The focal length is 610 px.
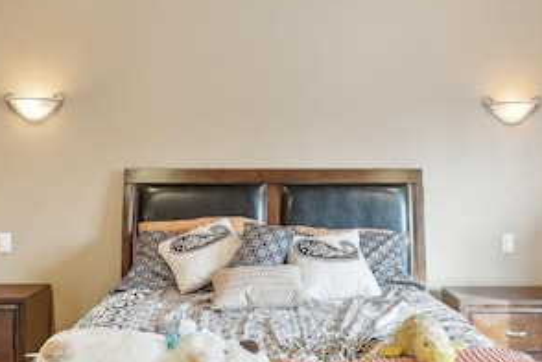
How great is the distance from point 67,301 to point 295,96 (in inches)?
71.8

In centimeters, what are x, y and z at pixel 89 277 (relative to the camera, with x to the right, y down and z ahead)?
(-108, 57, 366)

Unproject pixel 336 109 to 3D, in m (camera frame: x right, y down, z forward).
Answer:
(0.39, -0.42, 3.64)

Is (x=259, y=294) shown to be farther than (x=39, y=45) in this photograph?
No

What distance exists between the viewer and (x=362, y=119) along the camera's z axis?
12.0 feet

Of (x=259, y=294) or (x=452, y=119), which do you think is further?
(x=452, y=119)

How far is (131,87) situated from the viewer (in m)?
3.62

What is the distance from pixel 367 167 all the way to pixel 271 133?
0.60 meters

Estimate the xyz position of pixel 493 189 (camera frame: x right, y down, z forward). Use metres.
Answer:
(1.33, 0.05, 3.67)

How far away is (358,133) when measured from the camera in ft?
12.0

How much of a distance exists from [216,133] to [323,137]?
2.08 feet

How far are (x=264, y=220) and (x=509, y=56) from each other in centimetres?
175

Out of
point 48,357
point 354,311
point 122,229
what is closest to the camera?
point 48,357

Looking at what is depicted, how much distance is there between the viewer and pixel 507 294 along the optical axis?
3.39 meters

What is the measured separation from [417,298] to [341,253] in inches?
16.3

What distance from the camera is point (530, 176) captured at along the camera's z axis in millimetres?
3671

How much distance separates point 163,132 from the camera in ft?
11.9

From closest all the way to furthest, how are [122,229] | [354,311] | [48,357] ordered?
[48,357] → [354,311] → [122,229]

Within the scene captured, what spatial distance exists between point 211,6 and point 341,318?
206 centimetres

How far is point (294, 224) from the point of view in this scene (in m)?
3.50

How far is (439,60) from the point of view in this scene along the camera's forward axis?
11.9 feet

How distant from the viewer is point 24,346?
10.7ft

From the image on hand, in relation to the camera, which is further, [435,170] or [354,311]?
[435,170]
